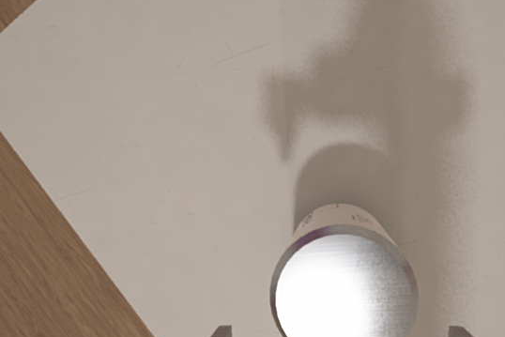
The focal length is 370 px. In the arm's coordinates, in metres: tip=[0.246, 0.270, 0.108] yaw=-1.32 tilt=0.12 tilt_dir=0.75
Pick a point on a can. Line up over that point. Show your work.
Can: at (344, 290)
Going straight down, the gripper lands at: (337, 293)
Offset right in the picture: about 0.003 m
Offset up in the picture: about 0.001 m
Picture right, in the arm's axes = (cos(yaw), sin(yaw)) = (cos(-1.32), sin(-1.32)) = (0.248, -0.969)
Picture up, in the arm's axes = (-sin(yaw), cos(yaw)) = (0.969, 0.248)
Move = offset right * picture right + offset up * picture up = 0.003 * (0.248, -0.969) + 0.001 * (0.969, 0.248) = (0.002, -0.003) m
Goal = tip + move = (0.246, 0.270) + (0.002, -0.003) = (0.248, 0.267) m
Distance to move = sqrt(0.002^2 + (-0.003)^2) = 0.004 m
Already lined up (within 0.02 m)? 0.004 < 0.02, so yes
